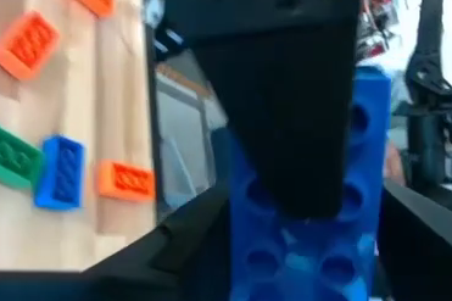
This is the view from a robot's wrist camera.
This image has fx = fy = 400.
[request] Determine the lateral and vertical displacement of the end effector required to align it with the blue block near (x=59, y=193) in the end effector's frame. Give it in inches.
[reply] 8.1in to the left, 4.7in down
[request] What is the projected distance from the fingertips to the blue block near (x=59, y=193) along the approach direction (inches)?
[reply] 8.3in
